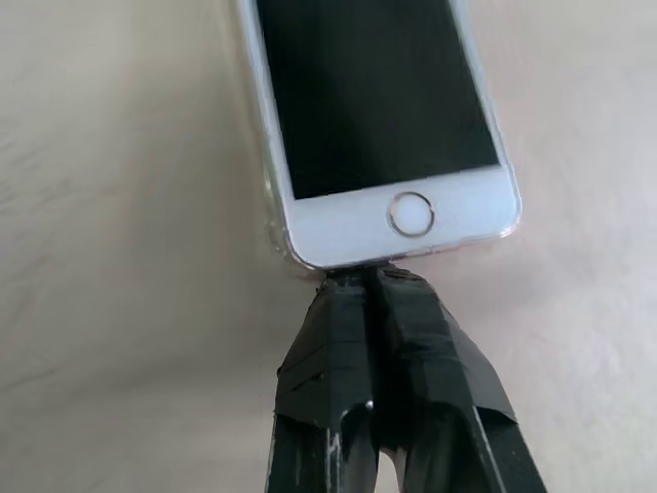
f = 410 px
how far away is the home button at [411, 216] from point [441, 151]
19 millimetres

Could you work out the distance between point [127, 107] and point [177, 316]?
54 millimetres

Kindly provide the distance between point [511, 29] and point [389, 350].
116 millimetres

